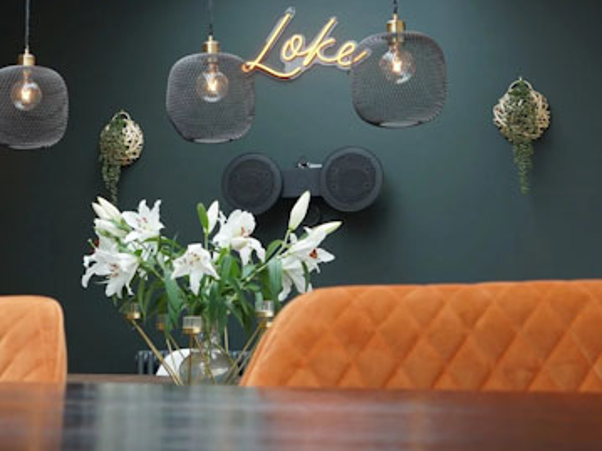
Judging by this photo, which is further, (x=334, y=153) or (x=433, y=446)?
(x=334, y=153)

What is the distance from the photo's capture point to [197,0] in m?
4.76

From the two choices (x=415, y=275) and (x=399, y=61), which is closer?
(x=399, y=61)

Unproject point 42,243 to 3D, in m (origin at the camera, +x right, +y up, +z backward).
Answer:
(-1.29, -0.09, -4.87)

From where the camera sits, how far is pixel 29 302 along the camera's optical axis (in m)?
1.43

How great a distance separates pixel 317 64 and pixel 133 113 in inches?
37.4

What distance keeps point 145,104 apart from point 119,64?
265mm

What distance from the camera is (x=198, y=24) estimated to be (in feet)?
15.6

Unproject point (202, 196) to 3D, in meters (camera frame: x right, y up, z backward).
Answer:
(-0.47, 0.13, -4.66)

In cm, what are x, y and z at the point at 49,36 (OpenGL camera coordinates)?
(-130, 98, -497)

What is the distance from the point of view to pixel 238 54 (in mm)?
4660

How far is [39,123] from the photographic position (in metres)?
3.16

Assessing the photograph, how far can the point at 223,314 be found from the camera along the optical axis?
6.21 ft

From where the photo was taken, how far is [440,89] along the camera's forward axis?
3.01 m

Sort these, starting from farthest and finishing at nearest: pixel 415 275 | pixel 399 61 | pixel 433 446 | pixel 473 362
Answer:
pixel 415 275
pixel 399 61
pixel 473 362
pixel 433 446

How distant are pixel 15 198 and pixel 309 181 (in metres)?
1.57

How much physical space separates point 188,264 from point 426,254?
2592 mm

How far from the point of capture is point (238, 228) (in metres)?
1.92

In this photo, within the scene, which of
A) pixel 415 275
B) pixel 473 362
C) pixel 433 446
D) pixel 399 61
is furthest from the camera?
pixel 415 275

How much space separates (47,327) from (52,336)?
0.02 meters

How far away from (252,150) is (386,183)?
0.64 meters

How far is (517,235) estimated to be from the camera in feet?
14.0

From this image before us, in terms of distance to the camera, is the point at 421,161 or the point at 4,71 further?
the point at 421,161
